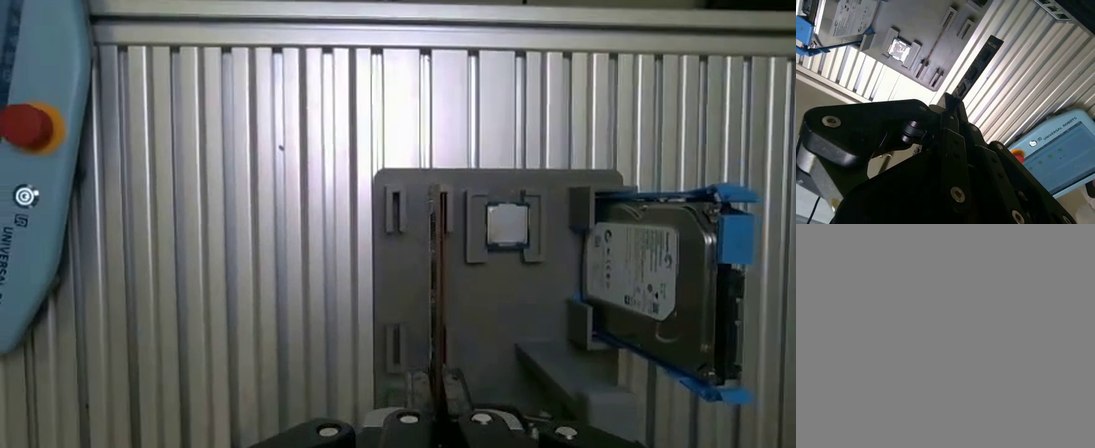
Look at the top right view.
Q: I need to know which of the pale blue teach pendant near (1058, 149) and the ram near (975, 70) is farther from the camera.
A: the pale blue teach pendant
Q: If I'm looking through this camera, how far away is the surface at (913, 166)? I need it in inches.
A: 3.0in
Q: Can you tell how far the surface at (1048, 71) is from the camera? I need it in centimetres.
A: 37.7cm
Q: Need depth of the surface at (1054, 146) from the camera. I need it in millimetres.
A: 426mm
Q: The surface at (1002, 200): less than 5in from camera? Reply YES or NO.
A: YES
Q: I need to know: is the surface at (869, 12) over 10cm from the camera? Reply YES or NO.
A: YES
